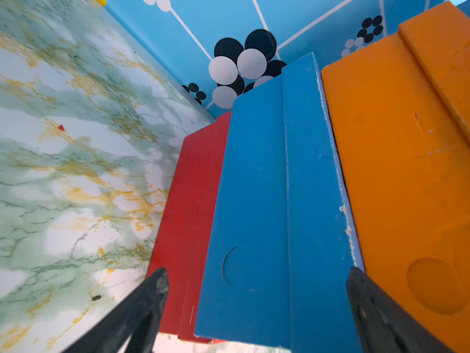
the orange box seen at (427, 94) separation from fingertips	179 millimetres
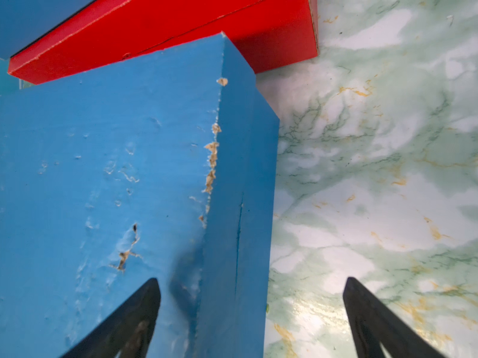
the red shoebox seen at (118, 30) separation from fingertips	221 millimetres
